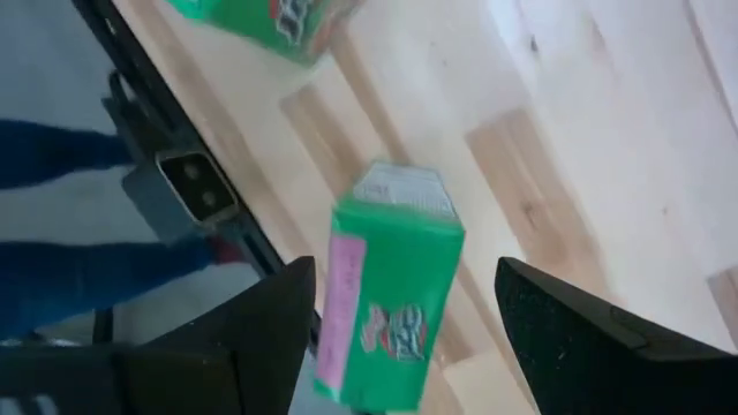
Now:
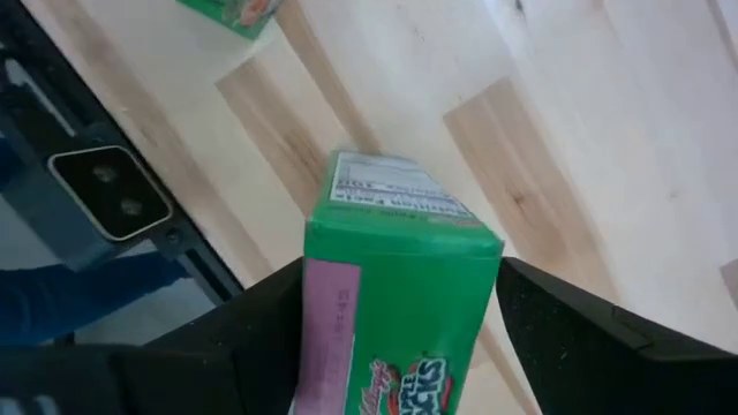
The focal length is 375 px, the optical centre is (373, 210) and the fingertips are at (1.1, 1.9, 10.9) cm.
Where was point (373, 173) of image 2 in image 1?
[394, 179]
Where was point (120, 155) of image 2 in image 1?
[202, 158]
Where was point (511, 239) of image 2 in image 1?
[519, 242]
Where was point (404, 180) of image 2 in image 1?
[416, 186]
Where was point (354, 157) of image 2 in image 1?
[385, 166]
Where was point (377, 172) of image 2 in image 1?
[398, 179]
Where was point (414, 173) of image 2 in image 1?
[427, 181]
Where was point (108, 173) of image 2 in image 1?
[194, 172]
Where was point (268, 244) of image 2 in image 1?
[309, 232]
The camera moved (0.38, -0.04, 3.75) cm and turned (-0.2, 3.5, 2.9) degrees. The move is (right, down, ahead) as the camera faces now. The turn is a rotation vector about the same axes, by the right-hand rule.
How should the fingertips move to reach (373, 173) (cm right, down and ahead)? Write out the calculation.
In image 1: (394, 179)
Lens distortion: small
With the camera's turn undone = (394, 179) rotated by (0.2, -3.5, -2.9) degrees = (369, 177)
Parallax in x = 369 - 373 = -4 px, too small to triangulate
Estimated depth ~ 13.4 cm
Right of the camera = (x - centre x) * depth / focal length = (373 - 373) * 13.4 / 375 = 0.0 cm
Down from the camera = (y - centre y) * depth / focal length = (173 - 210) * 13.4 / 375 = -1.3 cm
Offset = (right, down, depth) - fingertips = (0.0, -1.3, 13.4) - (1.1, 1.9, 10.9) = (-1.1, -3.2, 2.5) cm
Would closing now pinch that exact spot? no
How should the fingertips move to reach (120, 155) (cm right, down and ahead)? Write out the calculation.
In image 1: (202, 158)
Lens distortion: small
With the camera's turn undone = (202, 158) rotated by (0.2, -3.5, -2.9) degrees = (171, 165)
Parallax in x = 171 - 120 = 51 px
Pixels from centre = 171 - 373 = -202 px
Depth = (focal length * move right - pixels from centre * move ahead) / parallax = (375 * 0.38 - (-202) * 3.75) / 51 = (142.5 - (-757.5)) / 51 = 900 / 51 = 17.6 cm
Right of the camera ~ -12.1 cm
Down from the camera ~ -2.6 cm
Offset = (right, down, depth) - fingertips = (-12.1, -2.6, 17.6) - (1.1, 1.9, 10.9) = (-13.2, -4.5, 6.7) cm
Would closing now pinch that exact spot? no
